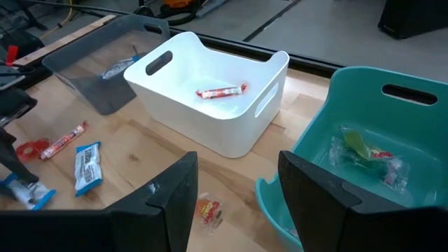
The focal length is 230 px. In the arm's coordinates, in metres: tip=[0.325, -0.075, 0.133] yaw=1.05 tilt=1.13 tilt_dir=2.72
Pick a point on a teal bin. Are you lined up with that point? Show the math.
Teal bin: at (392, 140)
Where the gripper would land if lowered straight down: (263, 250)
Error right in the picture ≈ 0.161 m
Error up in the picture ≈ 0.106 m
Picture right, in the arm's axes = (cos(yaw), sin(yaw)) = (cos(1.05), sin(1.05)) = (0.498, 0.867)
Picture up, in the arm's axes = (-sin(yaw), cos(yaw)) = (-0.867, 0.498)
Move = error right × picture right + error up × picture up = 0.161 × (0.498, 0.867) + 0.106 × (-0.867, 0.498) = (-0.012, 0.192) m
Goal = tip + move = (0.325, -0.075) + (-0.012, 0.192) = (0.313, 0.117) m
Distance to move = √((-0.012)² + 0.192²) = 0.192 m
Lined up (within 0.02 m)? 0.192 ≥ 0.02, so no
